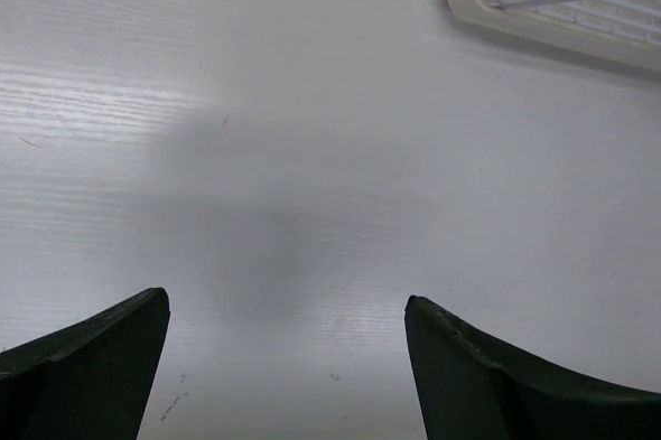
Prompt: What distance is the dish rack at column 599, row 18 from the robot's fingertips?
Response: about 29 cm

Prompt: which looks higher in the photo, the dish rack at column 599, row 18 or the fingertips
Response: the dish rack at column 599, row 18

